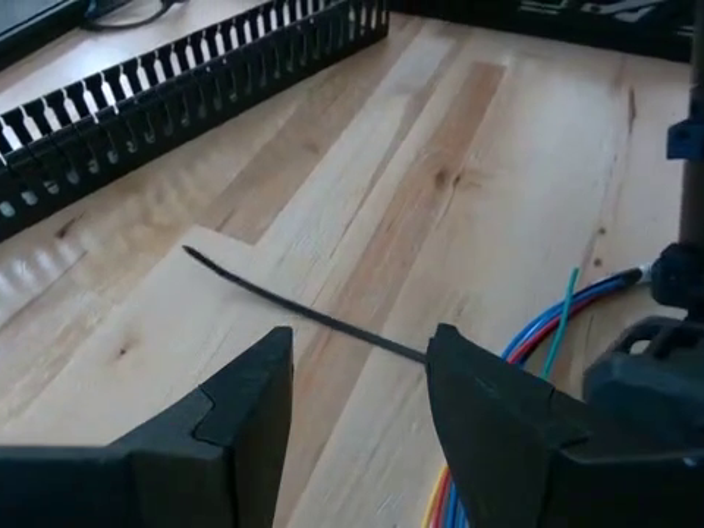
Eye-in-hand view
How far does the spot at pixel (427, 487) sit from the spot at pixel (263, 82) in centimeters?

The 3D distance between the spot at pixel (263, 82) and the spot at pixel (427, 487) comes to 30.0cm.

Now find how far the spot at pixel (490, 292) is from the spot at pixel (147, 401). Use centimeters.

In the real scene, the spot at pixel (147, 401) and the spot at pixel (490, 292) are separated by 17.9cm, point to point.

Please estimate how far the spot at pixel (449, 401) lies from the spot at pixel (107, 87). Use centimeters.

The distance separating the spot at pixel (449, 401) and the spot at pixel (107, 87) is roughly 35.3cm.

Which is further into the scene, the spot at pixel (490, 292) or the spot at pixel (449, 401)?

From the camera's viewpoint, the farther of the spot at pixel (490, 292) and the spot at pixel (449, 401) is the spot at pixel (490, 292).

In this picture, how far from the camera is the spot at pixel (213, 63) in centimeters?

The z-distance from the camera to the spot at pixel (213, 63) is 31.8cm.

what is distance of the spot at pixel (263, 82) to the camera
Use centimeters.

From where the picture was taken, the spot at pixel (263, 82) is about 36.0cm away.

